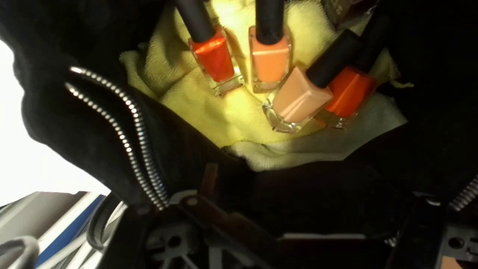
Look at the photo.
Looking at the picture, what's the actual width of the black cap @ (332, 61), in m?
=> 0.017
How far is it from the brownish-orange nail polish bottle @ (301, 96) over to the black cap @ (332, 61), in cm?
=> 3.0
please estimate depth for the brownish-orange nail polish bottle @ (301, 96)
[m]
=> 0.188
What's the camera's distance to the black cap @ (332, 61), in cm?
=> 17.8
